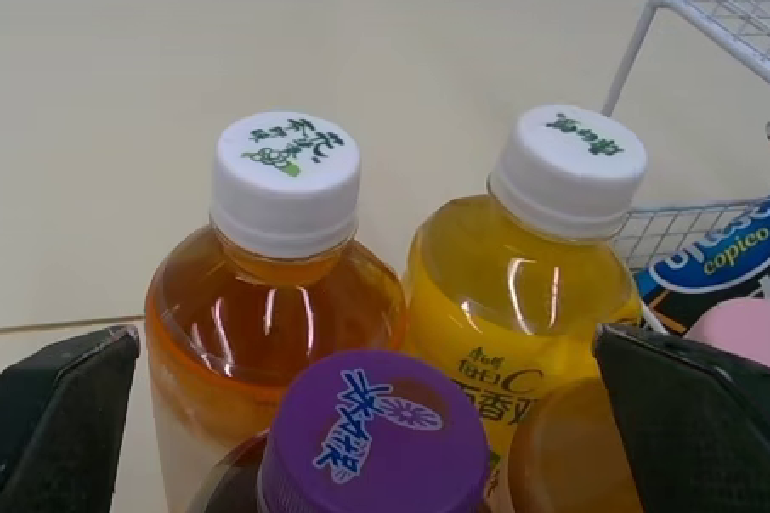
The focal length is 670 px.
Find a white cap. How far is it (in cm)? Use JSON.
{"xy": [568, 172], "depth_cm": 13.5}
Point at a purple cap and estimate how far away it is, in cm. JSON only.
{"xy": [374, 469], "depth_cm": 8.1}
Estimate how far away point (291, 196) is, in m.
0.124
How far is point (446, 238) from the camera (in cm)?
16.4
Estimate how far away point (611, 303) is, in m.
0.154
